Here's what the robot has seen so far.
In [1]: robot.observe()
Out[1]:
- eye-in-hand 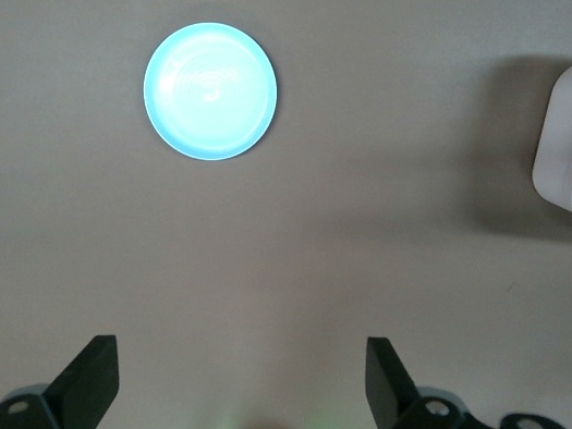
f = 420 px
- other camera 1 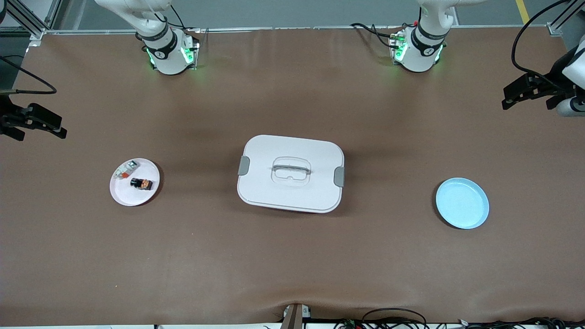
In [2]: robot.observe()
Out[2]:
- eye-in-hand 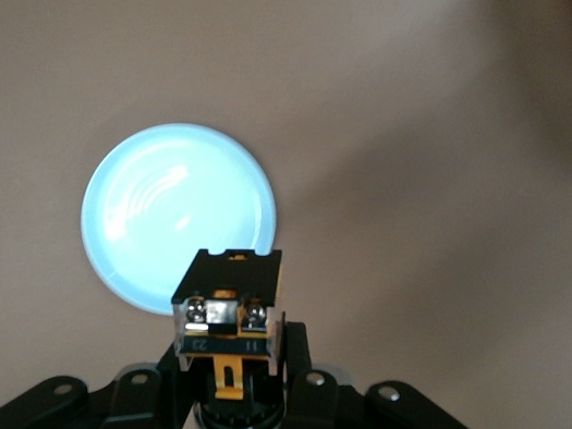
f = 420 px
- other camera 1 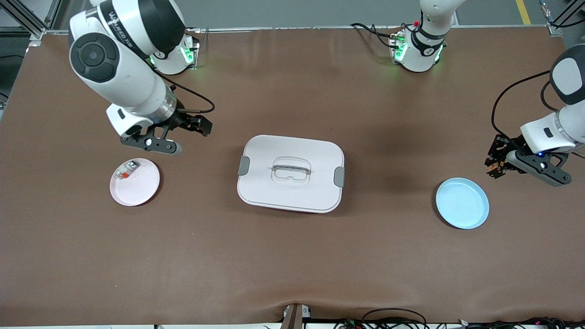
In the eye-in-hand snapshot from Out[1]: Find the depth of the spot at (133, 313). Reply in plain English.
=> That's 26.7 in.
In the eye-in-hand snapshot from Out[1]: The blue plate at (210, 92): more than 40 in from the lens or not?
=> no
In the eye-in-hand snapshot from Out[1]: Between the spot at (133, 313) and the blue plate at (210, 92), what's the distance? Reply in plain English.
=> Estimated: 14.7 in.
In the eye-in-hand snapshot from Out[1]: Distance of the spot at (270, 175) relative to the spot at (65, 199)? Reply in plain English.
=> They're about 12.5 in apart.
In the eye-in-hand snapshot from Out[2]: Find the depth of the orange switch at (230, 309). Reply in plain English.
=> 4.6 in.
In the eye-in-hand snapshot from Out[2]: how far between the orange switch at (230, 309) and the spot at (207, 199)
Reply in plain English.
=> Straight line: 12.2 in.
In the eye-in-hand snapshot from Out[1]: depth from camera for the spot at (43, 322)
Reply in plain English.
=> Close to 26.9 in.
